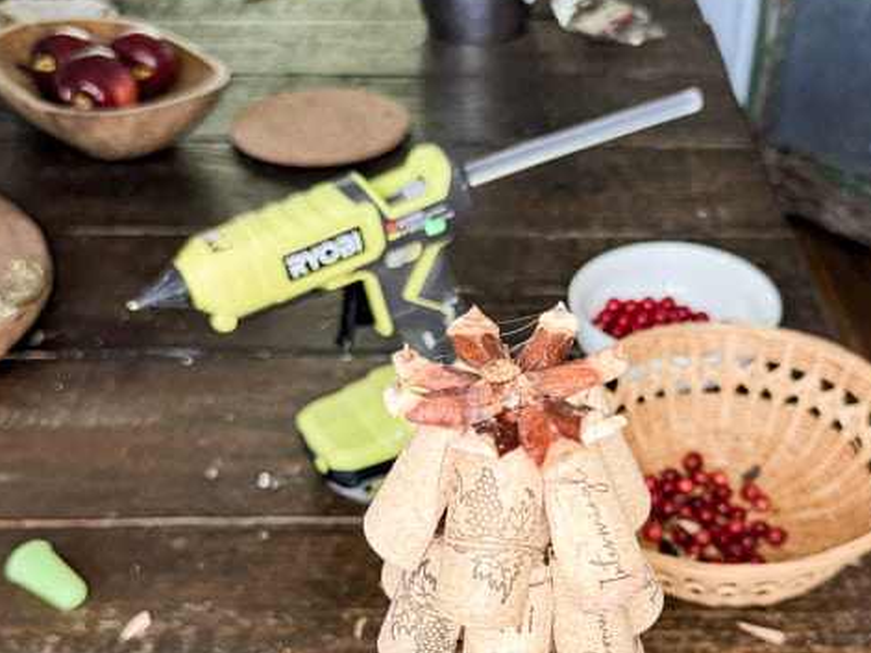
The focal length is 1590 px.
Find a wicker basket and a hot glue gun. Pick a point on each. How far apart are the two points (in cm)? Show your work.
Wicker basket: at (786, 435), depth ≈ 84.5 cm
Hot glue gun: at (367, 267), depth ≈ 78.3 cm
Difference across the image ≈ 23.2 cm
Depth difference = 84.5 − 78.3 = 6.2 cm
Distance = √(difference across the image² + depth difference²) = √(23.2² + 6.2²) = 24.0 cm
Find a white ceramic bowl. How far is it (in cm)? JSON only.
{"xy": [674, 282], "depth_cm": 95.6}
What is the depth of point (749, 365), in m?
0.850
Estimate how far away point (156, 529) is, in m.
0.782
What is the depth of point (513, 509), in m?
0.494
